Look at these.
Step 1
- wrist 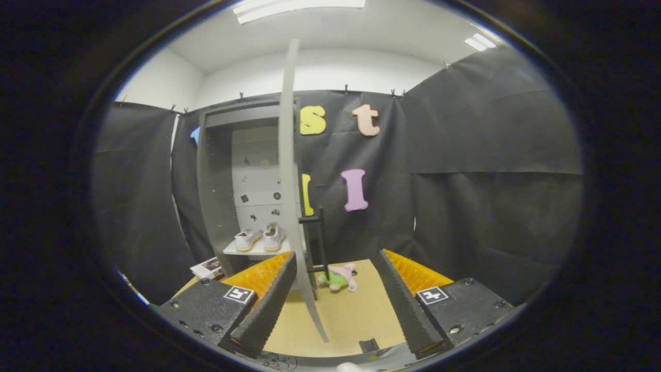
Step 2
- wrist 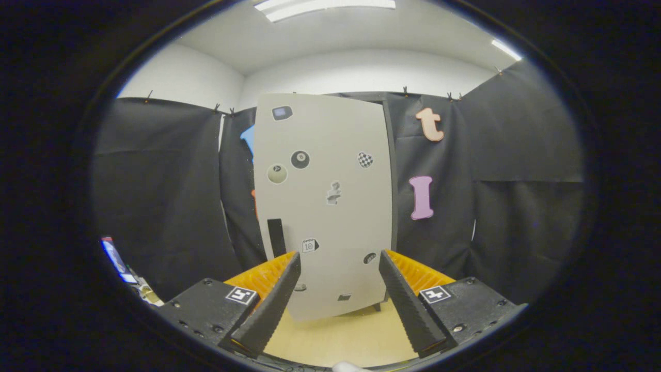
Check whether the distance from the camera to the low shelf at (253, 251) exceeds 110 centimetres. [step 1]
no
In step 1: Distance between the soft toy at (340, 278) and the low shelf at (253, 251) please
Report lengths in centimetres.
roughly 48.2 centimetres
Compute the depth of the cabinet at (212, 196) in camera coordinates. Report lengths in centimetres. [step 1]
roughly 55.9 centimetres
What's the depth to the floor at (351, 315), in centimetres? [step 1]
roughly 54.2 centimetres
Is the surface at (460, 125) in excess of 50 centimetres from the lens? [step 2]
yes
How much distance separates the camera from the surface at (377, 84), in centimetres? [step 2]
roughly 108.9 centimetres
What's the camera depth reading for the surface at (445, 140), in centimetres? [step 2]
roughly 82.6 centimetres
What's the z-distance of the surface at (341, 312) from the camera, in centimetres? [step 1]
roughly 56.6 centimetres
